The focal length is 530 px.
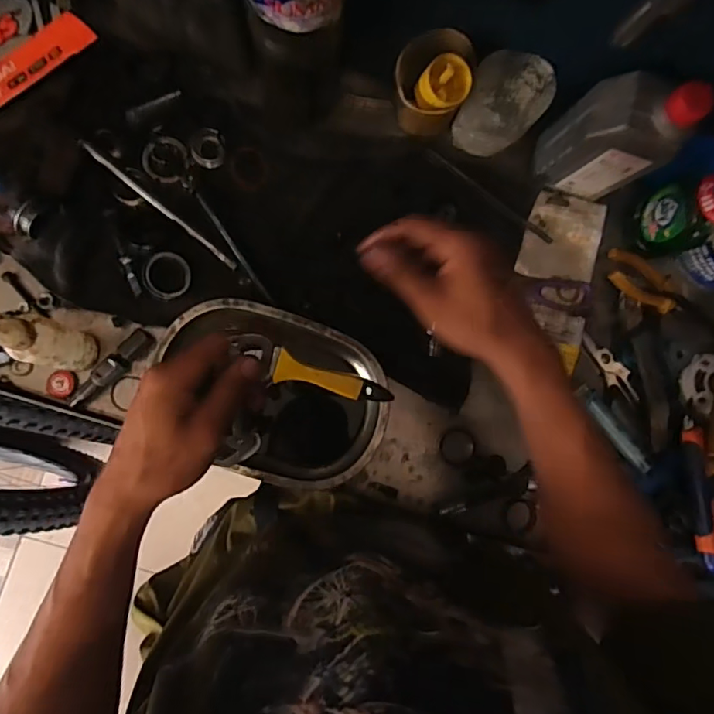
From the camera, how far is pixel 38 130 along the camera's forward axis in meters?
0.489

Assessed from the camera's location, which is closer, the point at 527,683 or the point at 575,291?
the point at 527,683

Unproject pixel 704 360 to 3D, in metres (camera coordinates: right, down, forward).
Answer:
(0.380, 0.003, 0.576)

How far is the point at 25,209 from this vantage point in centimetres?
46.7

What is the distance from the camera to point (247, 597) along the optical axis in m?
0.358

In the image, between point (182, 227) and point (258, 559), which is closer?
point (258, 559)

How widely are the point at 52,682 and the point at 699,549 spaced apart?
1.851 feet

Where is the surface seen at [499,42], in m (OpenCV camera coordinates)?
(0.132, -0.292, 0.488)

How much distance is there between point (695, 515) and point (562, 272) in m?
0.279

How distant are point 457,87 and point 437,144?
7.5 centimetres

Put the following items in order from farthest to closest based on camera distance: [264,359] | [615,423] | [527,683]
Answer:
[615,423]
[264,359]
[527,683]

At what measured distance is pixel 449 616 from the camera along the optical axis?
0.324 m

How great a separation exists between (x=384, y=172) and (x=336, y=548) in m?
0.365

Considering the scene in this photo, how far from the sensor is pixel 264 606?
345mm

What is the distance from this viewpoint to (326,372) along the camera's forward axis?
50.4cm

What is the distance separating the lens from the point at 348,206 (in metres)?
0.539

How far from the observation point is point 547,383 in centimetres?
36.7

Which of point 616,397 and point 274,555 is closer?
point 274,555

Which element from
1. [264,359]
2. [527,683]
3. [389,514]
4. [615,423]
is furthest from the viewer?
[615,423]

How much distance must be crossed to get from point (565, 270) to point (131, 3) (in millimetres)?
485

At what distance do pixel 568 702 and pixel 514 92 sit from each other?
50.1cm

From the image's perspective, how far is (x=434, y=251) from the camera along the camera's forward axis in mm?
374

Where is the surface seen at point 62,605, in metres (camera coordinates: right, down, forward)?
(-0.183, 0.154, 0.335)
